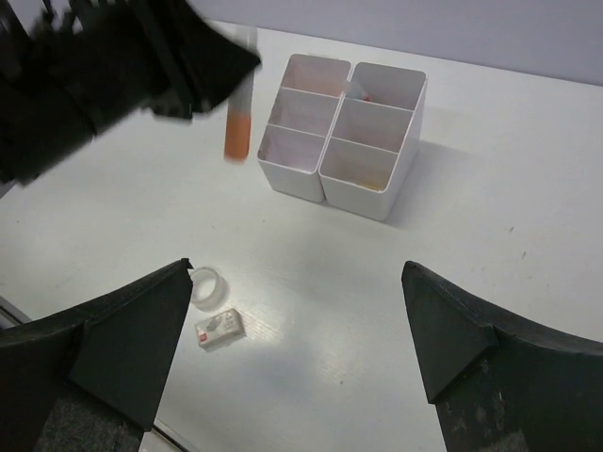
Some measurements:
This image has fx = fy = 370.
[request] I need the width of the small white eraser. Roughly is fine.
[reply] Around 38 millimeters.
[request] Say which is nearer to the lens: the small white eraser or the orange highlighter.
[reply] The orange highlighter.
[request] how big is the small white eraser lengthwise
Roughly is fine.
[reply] Around 57 millimeters.
